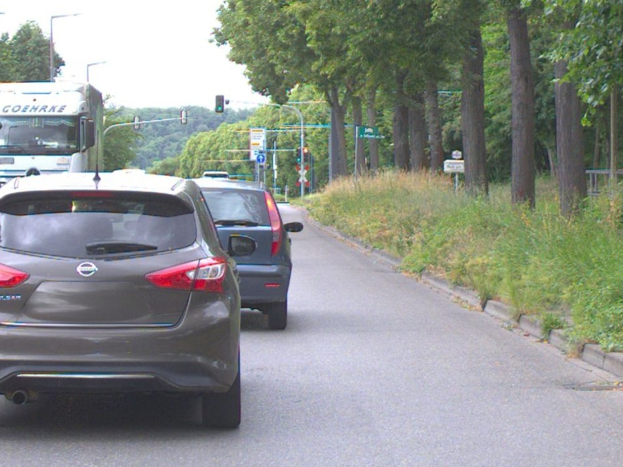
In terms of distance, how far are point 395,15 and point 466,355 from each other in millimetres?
31010

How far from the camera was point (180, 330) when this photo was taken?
12344mm

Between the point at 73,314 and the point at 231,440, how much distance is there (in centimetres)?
125

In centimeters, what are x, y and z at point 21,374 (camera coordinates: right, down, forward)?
(-161, 77, 1223)

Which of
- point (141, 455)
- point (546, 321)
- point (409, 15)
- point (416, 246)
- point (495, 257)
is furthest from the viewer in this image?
point (409, 15)

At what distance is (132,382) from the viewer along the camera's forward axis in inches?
483

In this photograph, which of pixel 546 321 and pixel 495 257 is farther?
pixel 495 257

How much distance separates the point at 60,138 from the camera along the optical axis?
56.4 metres

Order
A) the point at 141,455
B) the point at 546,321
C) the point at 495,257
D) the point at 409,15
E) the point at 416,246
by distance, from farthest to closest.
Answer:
1. the point at 409,15
2. the point at 416,246
3. the point at 495,257
4. the point at 546,321
5. the point at 141,455

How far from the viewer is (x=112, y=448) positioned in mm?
12406

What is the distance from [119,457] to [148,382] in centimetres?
45

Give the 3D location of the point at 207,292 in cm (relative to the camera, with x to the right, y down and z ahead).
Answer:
(-57, 32, 1210)

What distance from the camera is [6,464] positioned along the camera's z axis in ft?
38.6

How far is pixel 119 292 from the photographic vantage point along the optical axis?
12285 millimetres

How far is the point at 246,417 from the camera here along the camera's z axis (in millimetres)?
12776

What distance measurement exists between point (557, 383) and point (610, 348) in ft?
6.65

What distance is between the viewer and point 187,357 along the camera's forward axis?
485 inches

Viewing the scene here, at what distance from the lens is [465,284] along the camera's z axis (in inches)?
1207

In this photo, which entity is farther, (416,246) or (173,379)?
(416,246)

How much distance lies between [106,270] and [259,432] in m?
1.53

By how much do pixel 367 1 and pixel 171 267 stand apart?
42.4 m

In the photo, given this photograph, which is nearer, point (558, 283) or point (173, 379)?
point (173, 379)

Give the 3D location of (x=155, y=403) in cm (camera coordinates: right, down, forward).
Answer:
(-92, 100, 1308)
